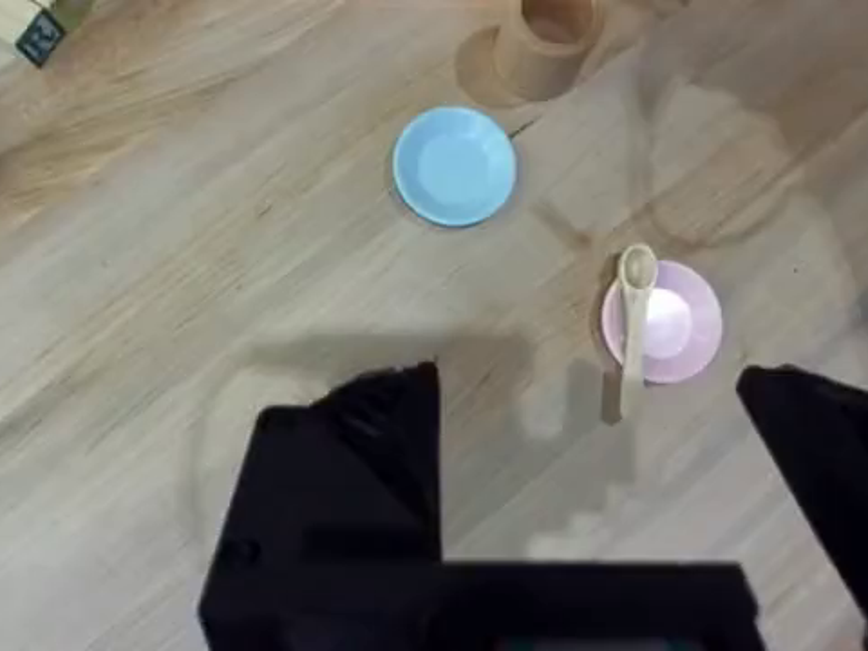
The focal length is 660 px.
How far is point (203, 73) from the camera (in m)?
0.427
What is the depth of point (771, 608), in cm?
41.6
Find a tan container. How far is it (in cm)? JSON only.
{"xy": [543, 42], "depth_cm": 38.7}
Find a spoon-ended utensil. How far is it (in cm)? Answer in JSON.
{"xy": [632, 326], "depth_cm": 42.1}
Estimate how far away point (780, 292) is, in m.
0.443
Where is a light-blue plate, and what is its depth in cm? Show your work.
Pixel: (454, 163)
Opposite edges: (391, 167), (516, 167)
Apparent span = 516 - 391 = 125 px
Actual span ≈ 8.1 cm
Depth = focal length · actual span / apparent span = 660 · 8.1 / 125 = 42.8 cm
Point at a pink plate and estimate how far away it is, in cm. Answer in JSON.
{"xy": [675, 326], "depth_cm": 42.8}
